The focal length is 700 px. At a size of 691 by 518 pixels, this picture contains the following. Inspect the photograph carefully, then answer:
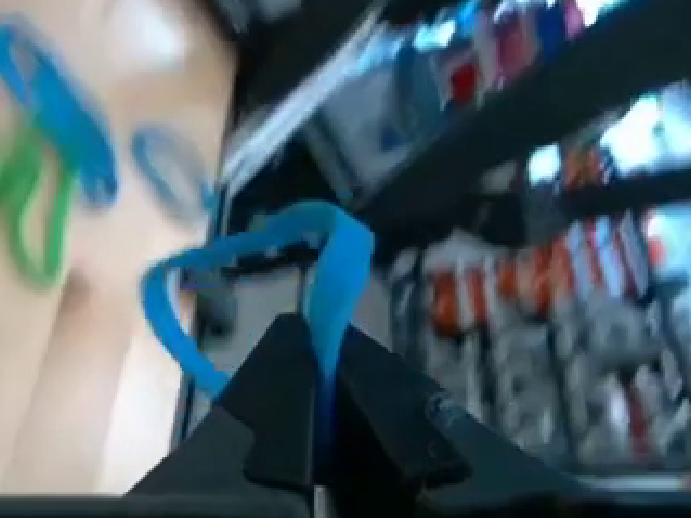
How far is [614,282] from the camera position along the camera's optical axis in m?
3.52

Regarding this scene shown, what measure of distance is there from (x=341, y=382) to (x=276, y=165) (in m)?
0.52

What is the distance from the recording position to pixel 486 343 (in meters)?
3.55

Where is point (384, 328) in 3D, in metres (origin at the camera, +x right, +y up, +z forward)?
(0.179, -0.346, 3.624)

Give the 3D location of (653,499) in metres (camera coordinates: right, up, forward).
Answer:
(0.015, -0.012, 0.039)

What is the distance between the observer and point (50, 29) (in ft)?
1.02

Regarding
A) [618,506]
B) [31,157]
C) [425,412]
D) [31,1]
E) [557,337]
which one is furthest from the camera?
[557,337]

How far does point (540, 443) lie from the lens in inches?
126.61

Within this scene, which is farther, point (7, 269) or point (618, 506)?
point (7, 269)

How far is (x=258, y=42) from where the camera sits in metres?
0.50

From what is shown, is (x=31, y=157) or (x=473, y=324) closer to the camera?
(x=31, y=157)

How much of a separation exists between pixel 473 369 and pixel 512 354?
0.19 metres

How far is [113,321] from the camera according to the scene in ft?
1.01

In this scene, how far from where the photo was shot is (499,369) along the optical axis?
345.5 cm

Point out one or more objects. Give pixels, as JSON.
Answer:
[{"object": "blue rubber band", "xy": [265, 276]}]

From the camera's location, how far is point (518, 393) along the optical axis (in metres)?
3.38

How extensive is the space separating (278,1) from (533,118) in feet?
1.76

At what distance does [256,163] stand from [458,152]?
1.190 feet
